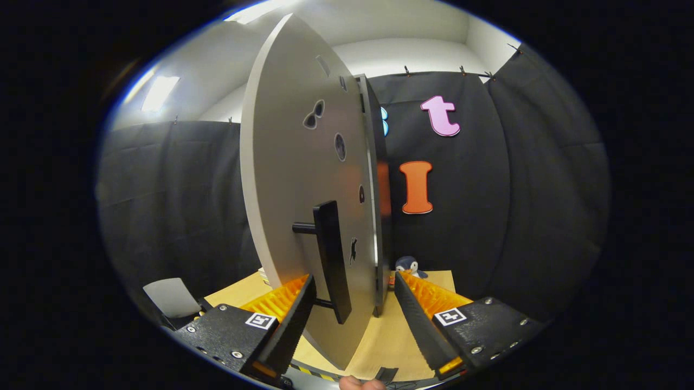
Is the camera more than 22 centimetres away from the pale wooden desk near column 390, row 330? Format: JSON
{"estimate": true}
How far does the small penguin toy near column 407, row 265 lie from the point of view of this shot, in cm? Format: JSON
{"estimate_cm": 63.7}
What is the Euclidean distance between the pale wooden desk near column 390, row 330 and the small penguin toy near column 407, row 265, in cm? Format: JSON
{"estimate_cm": 30.5}
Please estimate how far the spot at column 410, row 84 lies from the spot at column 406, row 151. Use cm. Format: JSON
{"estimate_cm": 44.3}
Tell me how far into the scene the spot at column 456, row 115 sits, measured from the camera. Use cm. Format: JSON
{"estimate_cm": 65.2}
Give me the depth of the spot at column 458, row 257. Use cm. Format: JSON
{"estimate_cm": 75.7}
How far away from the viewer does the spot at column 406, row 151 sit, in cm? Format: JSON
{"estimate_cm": 79.2}
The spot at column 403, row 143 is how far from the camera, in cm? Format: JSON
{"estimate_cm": 78.9}
